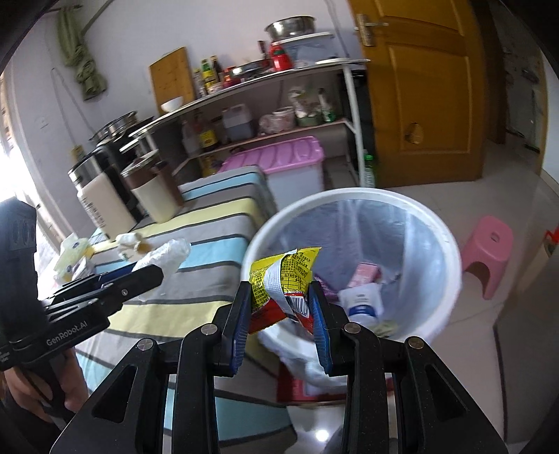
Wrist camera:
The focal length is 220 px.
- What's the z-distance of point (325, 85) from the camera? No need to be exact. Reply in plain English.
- Looking through the camera, point (325, 85) is about 101 centimetres away.
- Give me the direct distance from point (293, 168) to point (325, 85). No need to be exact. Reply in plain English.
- A straight line from point (293, 168) to point (325, 85) would be 63 centimetres long.
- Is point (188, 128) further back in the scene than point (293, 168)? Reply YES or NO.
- YES
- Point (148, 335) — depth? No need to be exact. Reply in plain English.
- The camera sees point (148, 335) at a depth of 20 centimetres.
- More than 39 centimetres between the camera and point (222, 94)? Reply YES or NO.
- YES
